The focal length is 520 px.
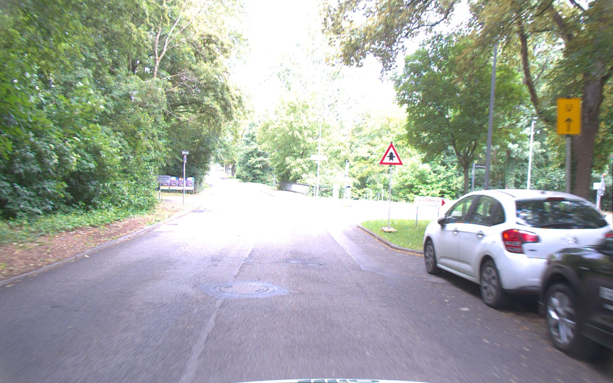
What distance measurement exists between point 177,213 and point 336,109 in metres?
47.1

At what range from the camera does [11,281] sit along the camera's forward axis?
772 cm

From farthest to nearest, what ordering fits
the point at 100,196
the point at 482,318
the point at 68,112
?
the point at 100,196 → the point at 68,112 → the point at 482,318

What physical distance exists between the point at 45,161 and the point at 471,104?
51.2 ft

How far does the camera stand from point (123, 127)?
61.0 ft

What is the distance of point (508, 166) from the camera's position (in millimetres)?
45480

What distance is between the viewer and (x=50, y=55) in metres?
10.7

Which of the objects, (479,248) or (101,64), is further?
(101,64)

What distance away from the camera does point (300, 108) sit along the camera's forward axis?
56451mm

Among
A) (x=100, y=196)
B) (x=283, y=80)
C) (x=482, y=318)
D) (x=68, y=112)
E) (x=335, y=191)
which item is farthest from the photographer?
(x=283, y=80)

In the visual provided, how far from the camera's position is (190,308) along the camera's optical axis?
6292mm

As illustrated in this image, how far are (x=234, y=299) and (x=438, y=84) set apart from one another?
17.4m

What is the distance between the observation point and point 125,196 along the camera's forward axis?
18163mm

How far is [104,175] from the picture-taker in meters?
16.7

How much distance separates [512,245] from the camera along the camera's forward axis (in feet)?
21.2

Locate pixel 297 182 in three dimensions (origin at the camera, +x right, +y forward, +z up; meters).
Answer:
(-1.59, 57.61, 0.66)

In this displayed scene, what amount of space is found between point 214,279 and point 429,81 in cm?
1555

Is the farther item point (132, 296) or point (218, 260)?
point (218, 260)

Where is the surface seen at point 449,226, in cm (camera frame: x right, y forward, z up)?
(228, 853, -60)

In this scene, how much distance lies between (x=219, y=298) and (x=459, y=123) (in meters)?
15.8

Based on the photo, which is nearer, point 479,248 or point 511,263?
point 511,263

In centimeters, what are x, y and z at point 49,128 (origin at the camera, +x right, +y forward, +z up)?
(-690, 1357, 151)

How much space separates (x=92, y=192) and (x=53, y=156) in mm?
3473
